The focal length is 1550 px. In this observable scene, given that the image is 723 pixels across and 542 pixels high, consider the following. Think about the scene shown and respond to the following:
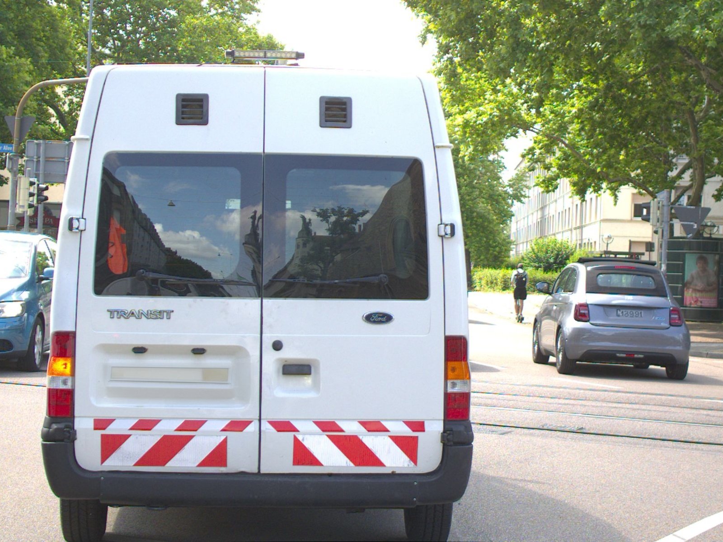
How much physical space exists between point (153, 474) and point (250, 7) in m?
74.4

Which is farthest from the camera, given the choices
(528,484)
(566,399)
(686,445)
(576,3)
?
(576,3)

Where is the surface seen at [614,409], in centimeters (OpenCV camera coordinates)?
(245, 133, 1501)

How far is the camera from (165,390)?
6.74 meters

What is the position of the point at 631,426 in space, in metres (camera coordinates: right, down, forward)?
(2.38, 1.35, 13.65)

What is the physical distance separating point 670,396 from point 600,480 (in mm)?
7054

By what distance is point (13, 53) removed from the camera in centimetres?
5165

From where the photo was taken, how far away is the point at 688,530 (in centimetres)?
859

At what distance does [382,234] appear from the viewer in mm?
9323

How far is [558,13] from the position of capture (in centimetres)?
3744

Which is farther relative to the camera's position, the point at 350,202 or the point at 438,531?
the point at 350,202

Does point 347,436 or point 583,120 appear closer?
point 347,436

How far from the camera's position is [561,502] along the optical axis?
933cm

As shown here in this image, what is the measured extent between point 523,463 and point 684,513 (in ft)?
6.44

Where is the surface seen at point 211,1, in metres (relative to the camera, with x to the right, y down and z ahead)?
(-7.42, -13.23, 76.31)

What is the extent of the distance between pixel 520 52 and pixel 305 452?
28162 millimetres

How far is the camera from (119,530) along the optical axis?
7561 mm

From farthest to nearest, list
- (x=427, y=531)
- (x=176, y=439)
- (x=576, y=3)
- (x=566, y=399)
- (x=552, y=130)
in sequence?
(x=552, y=130)
(x=576, y=3)
(x=566, y=399)
(x=427, y=531)
(x=176, y=439)

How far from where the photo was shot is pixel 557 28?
38.6m

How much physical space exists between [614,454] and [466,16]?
23.4 meters

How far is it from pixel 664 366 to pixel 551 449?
894cm

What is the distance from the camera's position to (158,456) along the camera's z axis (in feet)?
22.2

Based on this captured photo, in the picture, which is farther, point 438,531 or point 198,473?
point 438,531
